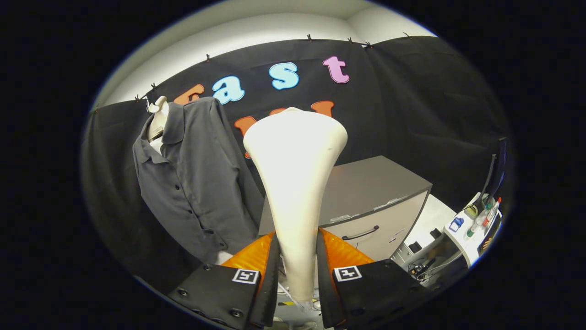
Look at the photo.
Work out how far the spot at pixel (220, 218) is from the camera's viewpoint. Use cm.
42.9

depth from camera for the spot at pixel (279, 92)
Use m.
0.914

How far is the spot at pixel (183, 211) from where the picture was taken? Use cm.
40.2

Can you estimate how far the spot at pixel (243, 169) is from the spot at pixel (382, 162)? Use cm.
55.5

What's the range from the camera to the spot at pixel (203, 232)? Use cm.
43.7

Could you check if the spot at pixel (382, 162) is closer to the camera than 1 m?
Yep

